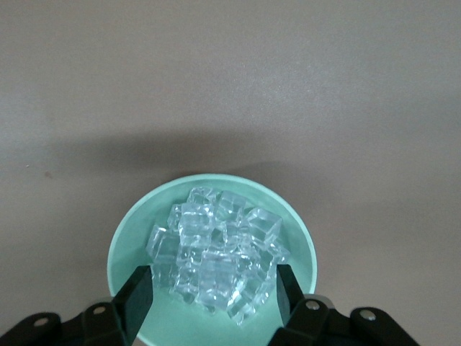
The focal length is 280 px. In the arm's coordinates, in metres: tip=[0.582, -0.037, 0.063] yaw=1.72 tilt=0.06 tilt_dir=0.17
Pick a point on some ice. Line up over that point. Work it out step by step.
Ice: at (216, 258)
Spot straight below the gripper: (216, 245)
Error right in the picture ≈ 0.000 m
Error up in the picture ≈ -0.010 m
Picture right, in the arm's axes = (cos(yaw), sin(yaw)) = (cos(1.72), sin(1.72)) = (-0.149, 0.989)
Picture up, in the arm's axes = (-sin(yaw), cos(yaw)) = (-0.989, -0.149)
Move = error right × picture right + error up × picture up = 0.000 × (-0.149, 0.989) + (-0.010) × (-0.989, -0.149) = (0.010, 0.001) m
New position = tip + move = (0.582, -0.037) + (0.010, 0.001) = (0.592, -0.036) m
Length of the move = √(0.010² + 0.001²) = 0.010 m
Already lined up (within 0.02 m)? 0.010 < 0.02, so yes
